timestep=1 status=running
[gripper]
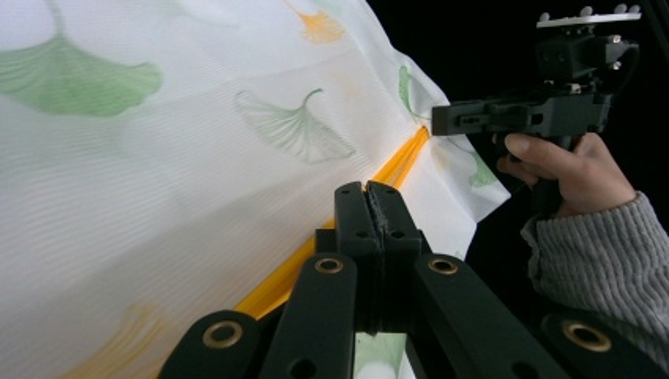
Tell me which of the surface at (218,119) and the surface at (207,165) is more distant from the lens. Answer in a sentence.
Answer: When the surface at (218,119) and the surface at (207,165) are compared by camera distance, the farther is the surface at (218,119).
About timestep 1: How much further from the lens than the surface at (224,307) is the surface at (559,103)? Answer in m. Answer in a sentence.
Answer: The range offset of the surface at (559,103) beyond the surface at (224,307) is 0.161 meters.
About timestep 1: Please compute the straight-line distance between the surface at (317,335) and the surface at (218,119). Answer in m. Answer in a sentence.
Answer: A straight line from the surface at (317,335) to the surface at (218,119) would be 0.102 meters long.
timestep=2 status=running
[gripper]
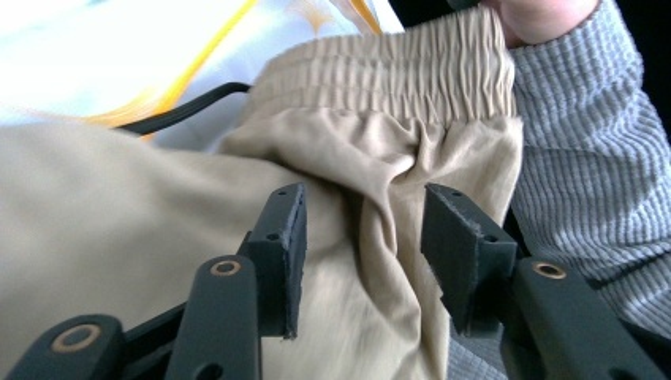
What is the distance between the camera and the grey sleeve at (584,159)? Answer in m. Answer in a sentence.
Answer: The distance between the lens and the grey sleeve at (584,159) is 0.254 meters.
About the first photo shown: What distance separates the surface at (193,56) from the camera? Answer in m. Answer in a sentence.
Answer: The camera is separated from the surface at (193,56) by 0.144 meters.
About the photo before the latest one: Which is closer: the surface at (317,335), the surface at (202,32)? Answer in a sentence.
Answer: Looking at the surface at (317,335) and the surface at (202,32), what sits nearer the lens is the surface at (317,335).
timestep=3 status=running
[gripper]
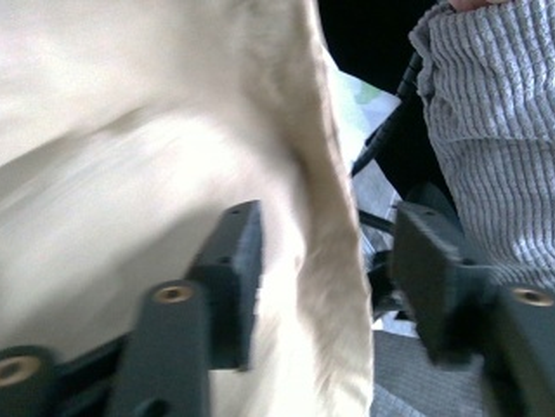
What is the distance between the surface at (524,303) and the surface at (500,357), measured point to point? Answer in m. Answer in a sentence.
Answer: Measured point to point, the surface at (524,303) and the surface at (500,357) are 0.011 meters apart.
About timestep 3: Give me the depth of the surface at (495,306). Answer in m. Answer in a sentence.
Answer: The camera sees the surface at (495,306) at a depth of 0.070 meters.
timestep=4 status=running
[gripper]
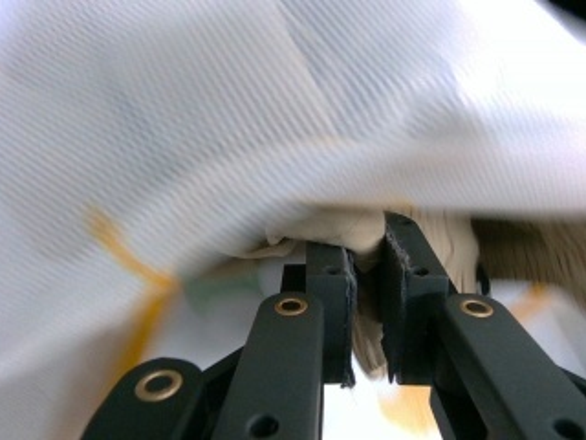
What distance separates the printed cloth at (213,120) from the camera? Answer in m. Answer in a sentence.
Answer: The printed cloth at (213,120) is at a depth of 0.111 meters.
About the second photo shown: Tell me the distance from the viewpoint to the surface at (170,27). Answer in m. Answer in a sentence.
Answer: From where the picture was taken, the surface at (170,27) is about 0.194 meters away.
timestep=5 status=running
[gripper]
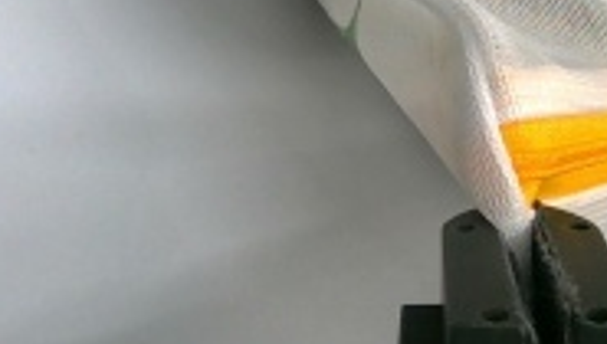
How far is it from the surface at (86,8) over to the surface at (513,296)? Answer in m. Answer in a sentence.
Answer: The distance separating the surface at (86,8) and the surface at (513,296) is roughly 0.126 meters.
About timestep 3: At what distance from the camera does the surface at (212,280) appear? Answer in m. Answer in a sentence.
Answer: The surface at (212,280) lies at roughly 0.072 meters from the camera.
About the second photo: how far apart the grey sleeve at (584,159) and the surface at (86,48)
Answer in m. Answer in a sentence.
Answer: In the real scene, the grey sleeve at (584,159) and the surface at (86,48) are separated by 0.322 meters, point to point.
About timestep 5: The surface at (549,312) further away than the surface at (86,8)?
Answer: no
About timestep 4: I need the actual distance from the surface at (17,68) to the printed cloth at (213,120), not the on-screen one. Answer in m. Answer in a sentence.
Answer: The real-world distance between the surface at (17,68) and the printed cloth at (213,120) is approximately 0.057 meters.
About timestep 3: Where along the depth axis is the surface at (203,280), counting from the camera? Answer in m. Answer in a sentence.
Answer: The surface at (203,280) appears at a camera distance of 0.072 meters.
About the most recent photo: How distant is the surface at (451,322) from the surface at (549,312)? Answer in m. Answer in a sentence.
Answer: The direct distance between the surface at (549,312) and the surface at (451,322) works out to 0.015 meters.
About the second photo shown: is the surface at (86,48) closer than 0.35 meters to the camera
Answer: yes
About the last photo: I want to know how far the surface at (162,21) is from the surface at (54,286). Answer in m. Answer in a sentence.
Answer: The 3D distance between the surface at (162,21) and the surface at (54,286) comes to 0.072 meters.
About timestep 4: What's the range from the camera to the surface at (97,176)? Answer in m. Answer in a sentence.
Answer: The distance between the lens and the surface at (97,176) is 0.114 meters.
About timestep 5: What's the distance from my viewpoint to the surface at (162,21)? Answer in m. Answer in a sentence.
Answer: Measured from the camera, the surface at (162,21) is 0.181 meters away.
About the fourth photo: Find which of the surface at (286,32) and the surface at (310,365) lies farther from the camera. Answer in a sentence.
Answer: Comparing the surface at (286,32) with the surface at (310,365), the object at greater depth is the surface at (286,32).
